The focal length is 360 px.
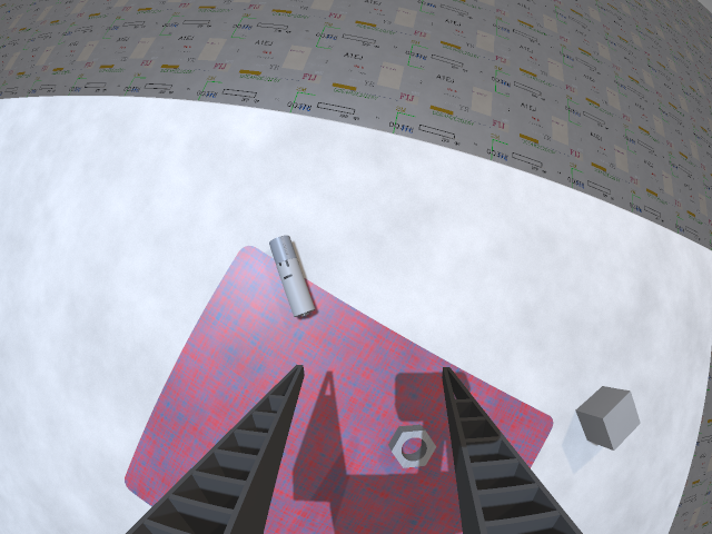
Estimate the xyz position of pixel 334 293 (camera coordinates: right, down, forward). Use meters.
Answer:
(-0.014, 0.017, 0.232)

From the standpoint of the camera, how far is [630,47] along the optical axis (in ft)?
4.926

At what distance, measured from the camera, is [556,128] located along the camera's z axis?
1311mm

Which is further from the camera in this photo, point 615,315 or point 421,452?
point 615,315

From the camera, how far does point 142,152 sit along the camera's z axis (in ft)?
0.776

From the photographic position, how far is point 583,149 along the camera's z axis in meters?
1.308

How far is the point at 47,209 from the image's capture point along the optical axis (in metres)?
0.224

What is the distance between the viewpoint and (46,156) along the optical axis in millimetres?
230

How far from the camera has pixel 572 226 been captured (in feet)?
0.830

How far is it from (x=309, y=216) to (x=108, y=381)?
0.195m

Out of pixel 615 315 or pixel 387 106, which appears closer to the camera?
pixel 615 315

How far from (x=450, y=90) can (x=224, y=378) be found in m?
1.414

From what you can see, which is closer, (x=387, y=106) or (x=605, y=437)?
(x=605, y=437)

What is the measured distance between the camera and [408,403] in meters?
0.222

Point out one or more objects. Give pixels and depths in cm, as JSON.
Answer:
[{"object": "block", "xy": [609, 416], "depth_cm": 19.6}, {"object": "battery", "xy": [292, 276], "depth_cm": 21.5}, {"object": "nut", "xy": [417, 455], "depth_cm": 21.0}]

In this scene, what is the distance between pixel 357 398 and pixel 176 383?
0.407ft

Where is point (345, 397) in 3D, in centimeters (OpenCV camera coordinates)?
(-0.8, 8.5, 22.0)

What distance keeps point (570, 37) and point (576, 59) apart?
0.599 feet
